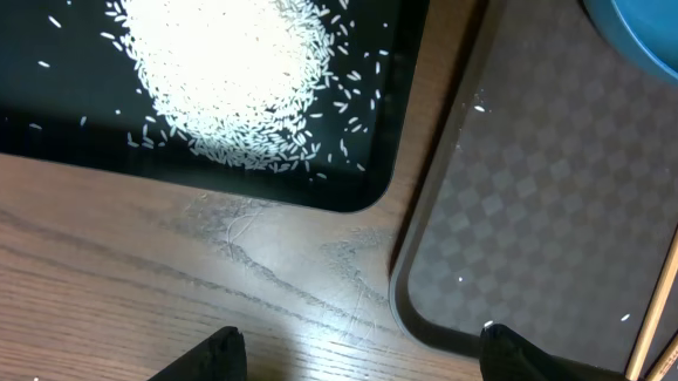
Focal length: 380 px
The blue dish at (670,34) right of the gripper? True or false?
true
Q: fingertip offset to the black tray at (88,86) in gripper frame? Roughly is fine.
The black tray at (88,86) is 16 centimetres to the left, 4 centimetres up and 16 centimetres forward.
In the wrist cam view, is the blue dish at (670,34) up or down from where the gripper points, and by how much? Roughly is fine.
A correction of 7 centimetres up.
